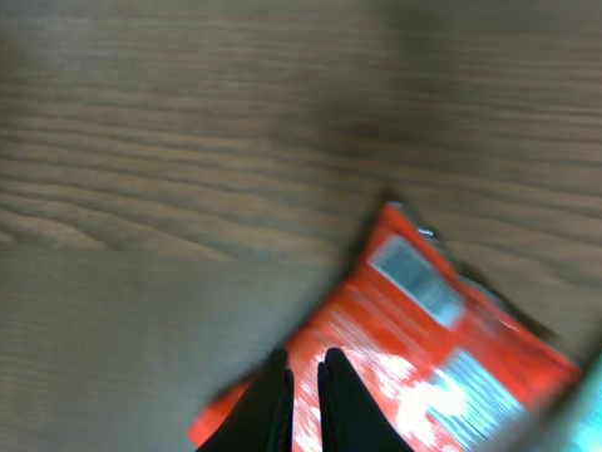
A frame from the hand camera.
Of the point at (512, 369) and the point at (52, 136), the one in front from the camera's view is the point at (512, 369).
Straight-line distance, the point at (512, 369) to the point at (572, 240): 7.5 cm.
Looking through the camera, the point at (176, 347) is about 22.7 cm away.
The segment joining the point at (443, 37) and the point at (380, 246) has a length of 12.4 cm.
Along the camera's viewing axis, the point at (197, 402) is 22.3 cm out.
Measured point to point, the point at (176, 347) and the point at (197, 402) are 3.2 cm apart.
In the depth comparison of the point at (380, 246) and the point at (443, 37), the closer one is the point at (380, 246).
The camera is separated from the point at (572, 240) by 20.5 cm.
